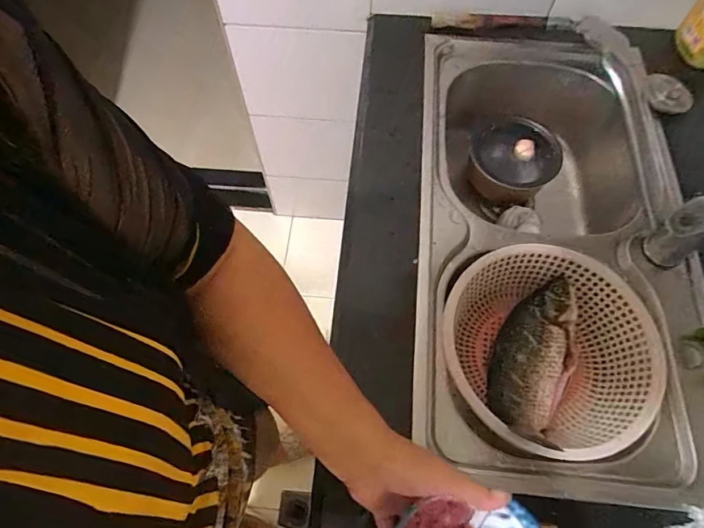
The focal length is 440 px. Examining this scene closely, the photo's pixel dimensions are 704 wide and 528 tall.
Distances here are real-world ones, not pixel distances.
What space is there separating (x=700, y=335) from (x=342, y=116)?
0.810m

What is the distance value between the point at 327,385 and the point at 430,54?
0.639 metres

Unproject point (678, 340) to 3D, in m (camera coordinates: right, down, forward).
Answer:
(0.411, 0.096, 0.553)

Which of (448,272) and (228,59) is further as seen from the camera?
(228,59)

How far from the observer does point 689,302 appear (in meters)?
0.558

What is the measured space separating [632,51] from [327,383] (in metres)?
0.747

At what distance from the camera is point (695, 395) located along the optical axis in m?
0.519

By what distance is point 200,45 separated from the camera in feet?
3.427

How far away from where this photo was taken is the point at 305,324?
1.175 feet

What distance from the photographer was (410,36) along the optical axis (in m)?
0.790

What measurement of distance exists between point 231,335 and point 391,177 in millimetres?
473

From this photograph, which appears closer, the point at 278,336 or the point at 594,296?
the point at 278,336

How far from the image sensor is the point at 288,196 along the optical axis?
1.397 metres

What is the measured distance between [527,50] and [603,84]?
140 mm

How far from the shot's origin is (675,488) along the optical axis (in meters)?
0.477

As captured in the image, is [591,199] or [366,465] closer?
[366,465]

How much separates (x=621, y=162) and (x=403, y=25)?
0.471 m

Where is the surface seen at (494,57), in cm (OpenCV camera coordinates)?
(25.3, -36.6, 77.8)

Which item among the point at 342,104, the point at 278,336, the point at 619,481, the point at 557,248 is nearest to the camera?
the point at 278,336

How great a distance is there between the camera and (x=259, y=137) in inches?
47.21

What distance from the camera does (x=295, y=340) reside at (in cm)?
35.2

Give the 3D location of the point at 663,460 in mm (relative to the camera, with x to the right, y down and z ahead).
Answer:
(350, 221, 494)

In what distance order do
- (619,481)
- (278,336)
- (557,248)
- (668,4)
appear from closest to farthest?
1. (278,336)
2. (619,481)
3. (557,248)
4. (668,4)
